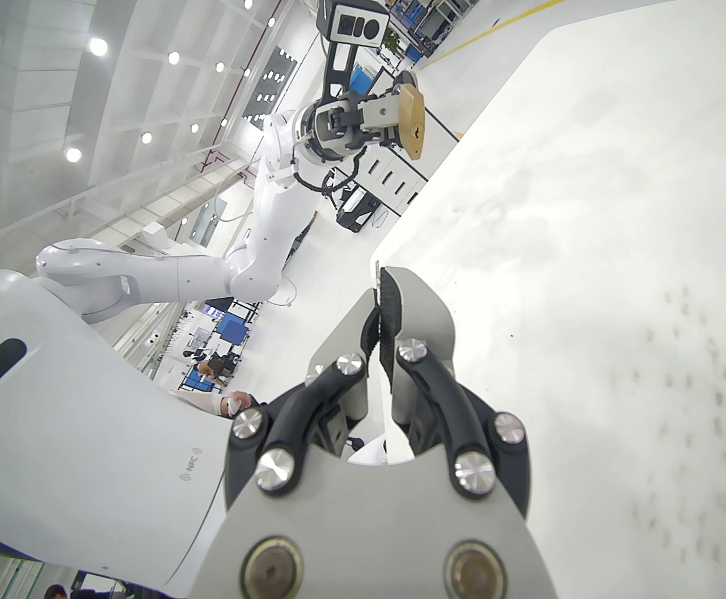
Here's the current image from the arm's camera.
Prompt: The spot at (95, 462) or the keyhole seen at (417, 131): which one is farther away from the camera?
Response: Farther: the spot at (95, 462)

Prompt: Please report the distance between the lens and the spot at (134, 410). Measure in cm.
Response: Approximately 30.8 centimeters.

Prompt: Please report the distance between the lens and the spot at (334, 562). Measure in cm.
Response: Close to 4.5 centimeters.

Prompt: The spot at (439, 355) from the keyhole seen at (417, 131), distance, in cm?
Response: roughly 19.1 centimeters

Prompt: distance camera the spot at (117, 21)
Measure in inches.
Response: Depth: 98.5 inches.

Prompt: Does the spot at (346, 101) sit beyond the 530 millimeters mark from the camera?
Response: No

